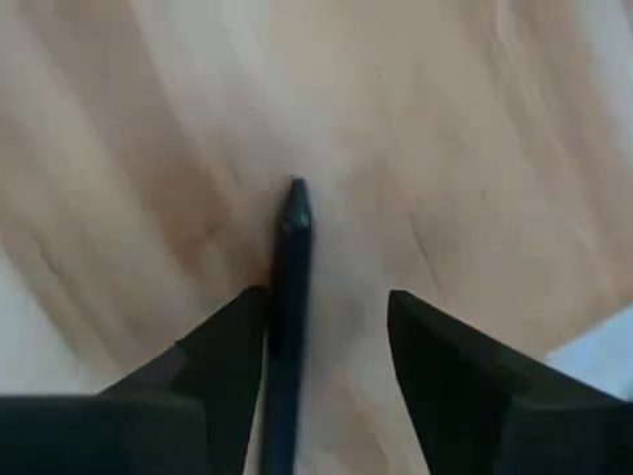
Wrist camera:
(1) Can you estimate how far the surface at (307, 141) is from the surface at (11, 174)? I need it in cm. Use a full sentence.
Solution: The direct distance between the surface at (11, 174) and the surface at (307, 141) works out to 7.0 cm.
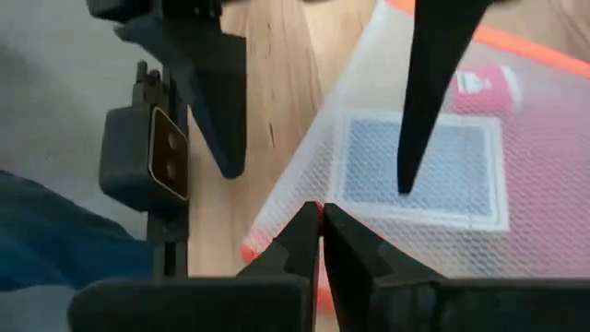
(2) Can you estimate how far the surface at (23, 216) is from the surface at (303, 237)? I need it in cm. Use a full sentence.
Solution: The direct distance between the surface at (303, 237) and the surface at (23, 216) works out to 56.6 cm.
